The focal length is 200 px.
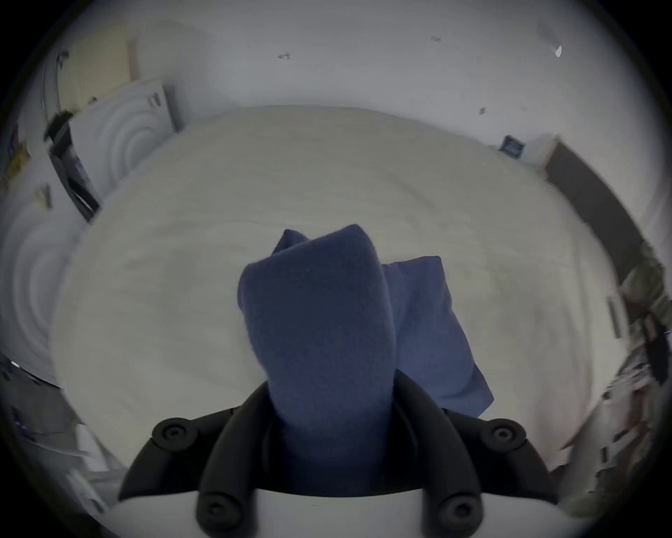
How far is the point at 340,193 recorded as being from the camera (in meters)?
0.30

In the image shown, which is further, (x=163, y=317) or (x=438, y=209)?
(x=438, y=209)

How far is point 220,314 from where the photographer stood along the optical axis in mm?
187

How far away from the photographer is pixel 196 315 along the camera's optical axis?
0.601 feet

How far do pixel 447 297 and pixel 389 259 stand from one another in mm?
85

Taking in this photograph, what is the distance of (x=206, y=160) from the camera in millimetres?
347

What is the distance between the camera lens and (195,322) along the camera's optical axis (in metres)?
0.18

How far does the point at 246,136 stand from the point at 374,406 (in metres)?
0.59

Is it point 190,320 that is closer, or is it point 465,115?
point 190,320

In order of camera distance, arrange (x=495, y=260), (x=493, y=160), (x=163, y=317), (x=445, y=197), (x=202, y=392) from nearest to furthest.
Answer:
(x=202, y=392) → (x=163, y=317) → (x=495, y=260) → (x=445, y=197) → (x=493, y=160)

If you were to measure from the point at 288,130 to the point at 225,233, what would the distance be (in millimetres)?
378

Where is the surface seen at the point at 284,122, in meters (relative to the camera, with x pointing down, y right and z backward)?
(-0.446, -0.157, -0.486)

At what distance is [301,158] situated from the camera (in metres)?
0.35

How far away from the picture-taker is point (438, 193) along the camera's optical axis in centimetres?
32.9

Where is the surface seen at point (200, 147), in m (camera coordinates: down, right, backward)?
(-0.328, -0.367, -0.390)

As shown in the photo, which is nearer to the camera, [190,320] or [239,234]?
[190,320]

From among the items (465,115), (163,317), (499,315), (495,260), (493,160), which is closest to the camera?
(163,317)

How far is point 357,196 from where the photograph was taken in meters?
0.30

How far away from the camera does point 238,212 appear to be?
263mm

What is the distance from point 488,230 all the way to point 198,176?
57.2cm

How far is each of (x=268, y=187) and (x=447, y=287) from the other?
0.983 feet

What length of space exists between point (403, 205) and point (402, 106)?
32.05 inches

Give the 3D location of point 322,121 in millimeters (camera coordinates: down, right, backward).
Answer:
(-453, -43, -504)
